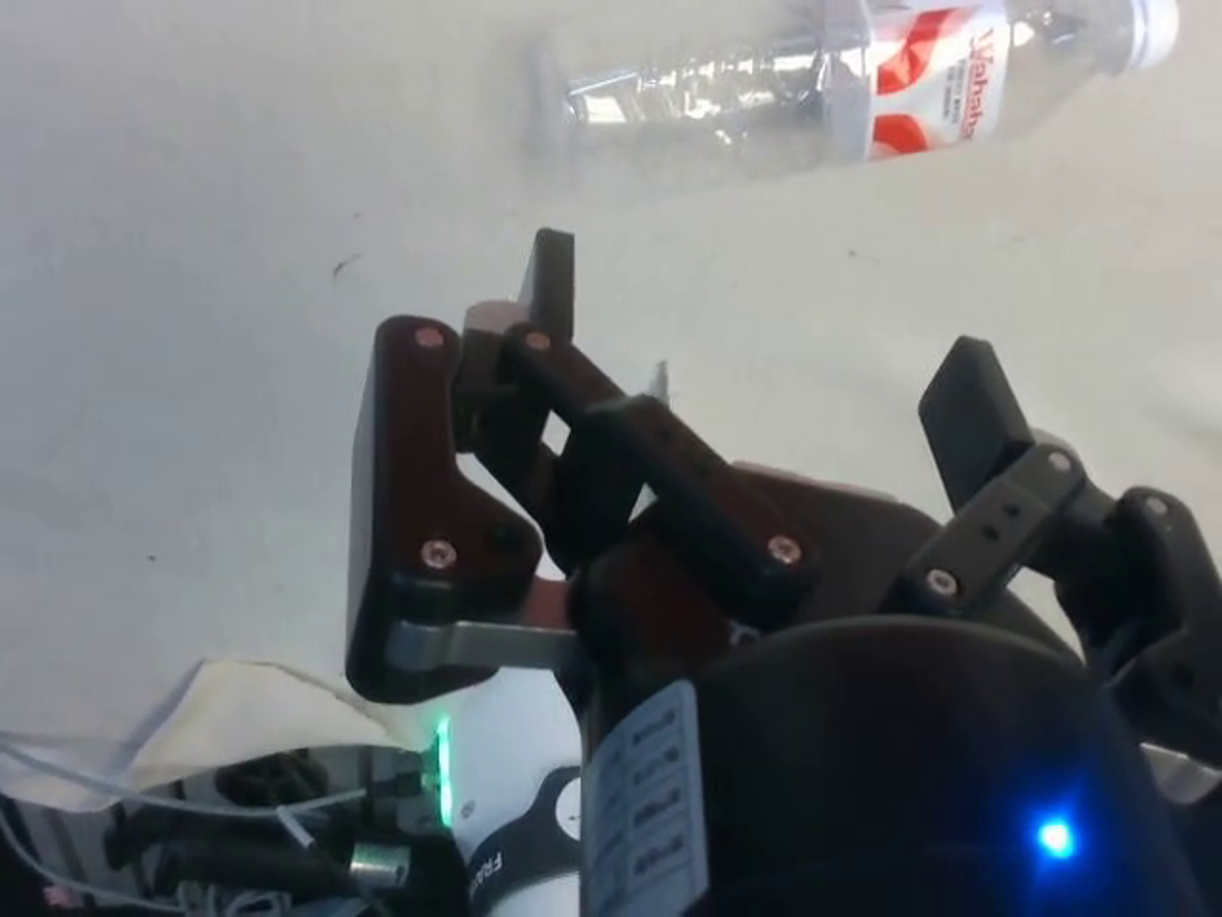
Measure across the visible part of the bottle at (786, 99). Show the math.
Actual span ≈ 21.9 cm
Endpoints: (533, 99), (1062, 99)
Span in pixels = 1062 − 533 = 529 px
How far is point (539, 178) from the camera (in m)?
0.480
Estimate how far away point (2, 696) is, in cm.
66.8
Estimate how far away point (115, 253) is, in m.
0.481
